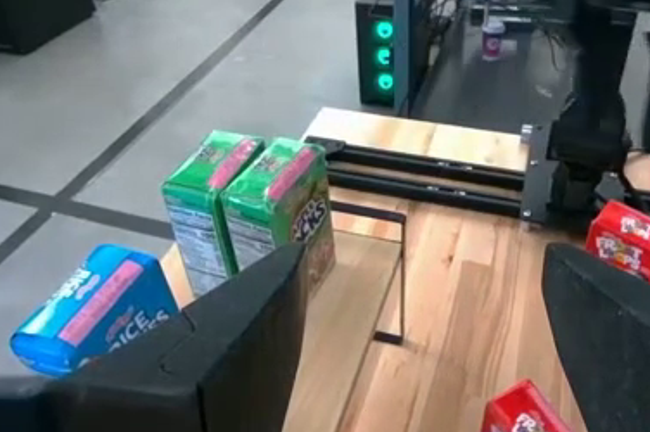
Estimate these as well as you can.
How far is the blue box at x=111, y=303 displaced vertically from the end effector's aim, in the end effector frame? Roughly is fine.
down: 0.11 m
How far forward along the approach axis does the green box at x=196, y=185 sit relative to the gripper's fingertips? Roughly is fine.
approximately 0.25 m
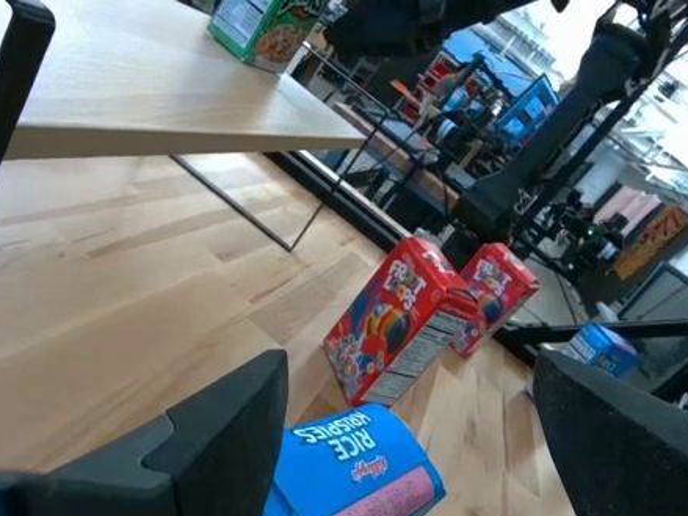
How far is the green box at x=262, y=29 displaced vertically from the end effector's aim, in the end effector frame? Roughly is fine.
up: 0.11 m
How far forward along the approach axis does the red box at x=411, y=311 sit relative to the gripper's fingertips? Roughly is fine.
approximately 0.25 m
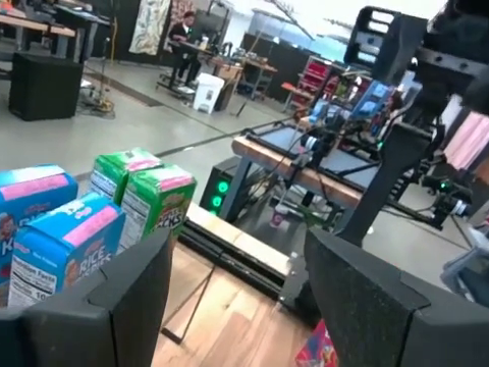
How far forward along the approach axis does the blue box at x=66, y=243 sit relative to the gripper's fingertips? Roughly is fine.
approximately 0.09 m
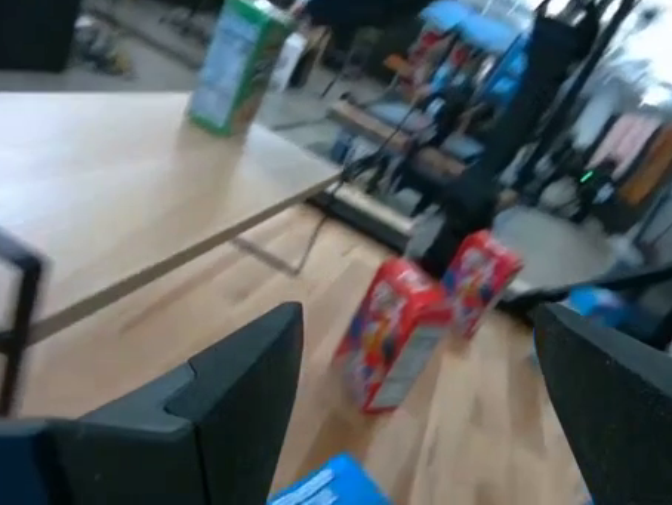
How far forward along the approach axis does the blue box at x=351, y=483 sit relative to the gripper's fingertips? Roughly is fine.
approximately 0.06 m
